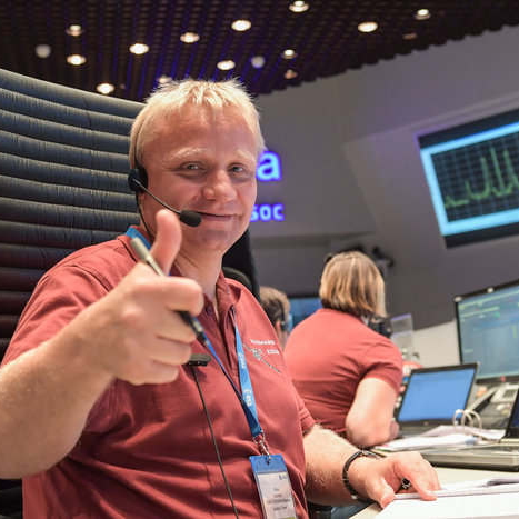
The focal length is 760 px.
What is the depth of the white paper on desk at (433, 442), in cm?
220.7
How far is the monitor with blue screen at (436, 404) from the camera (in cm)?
296.1
